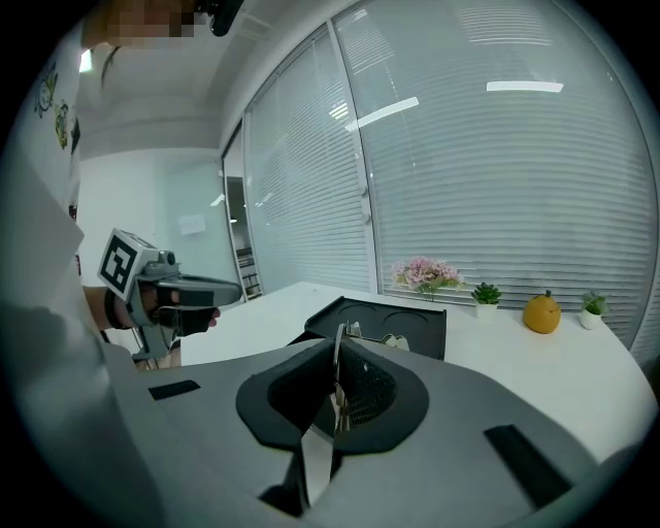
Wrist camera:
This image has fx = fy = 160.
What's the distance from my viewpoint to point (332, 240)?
65.6 cm
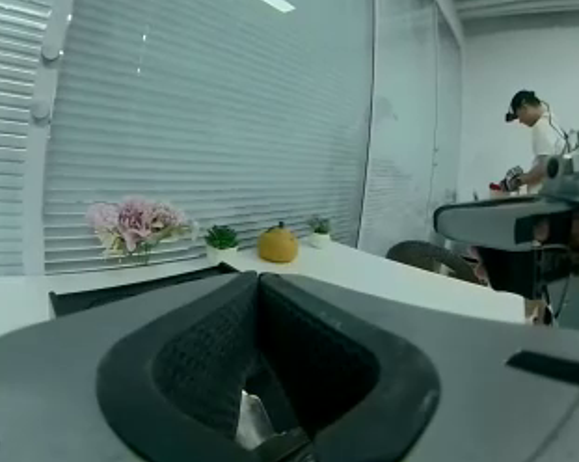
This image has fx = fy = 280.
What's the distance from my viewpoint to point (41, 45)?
26.7 cm
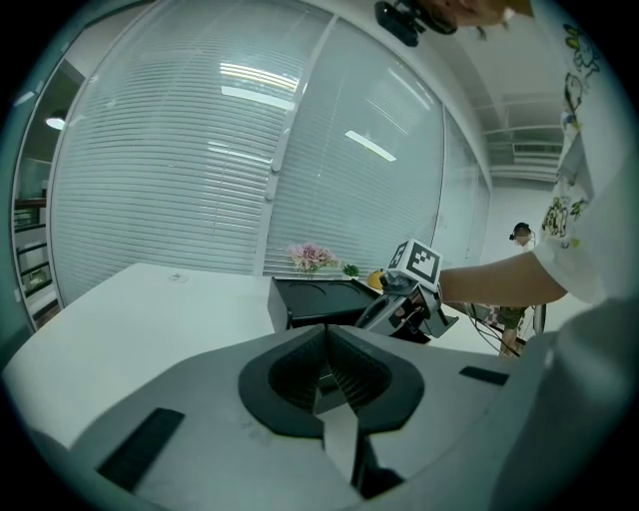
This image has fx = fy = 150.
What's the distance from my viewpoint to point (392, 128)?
61.0 cm
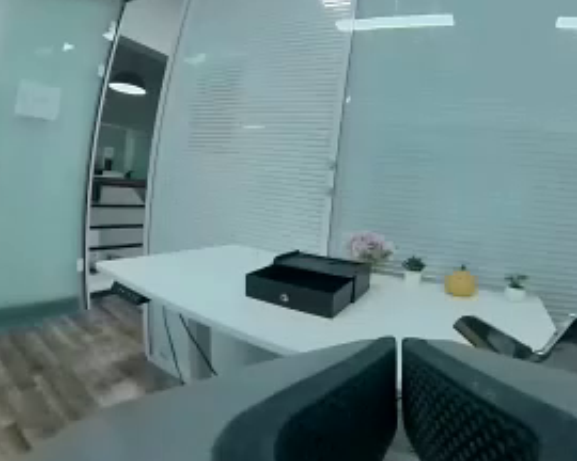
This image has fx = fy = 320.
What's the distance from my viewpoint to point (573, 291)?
71.9 cm
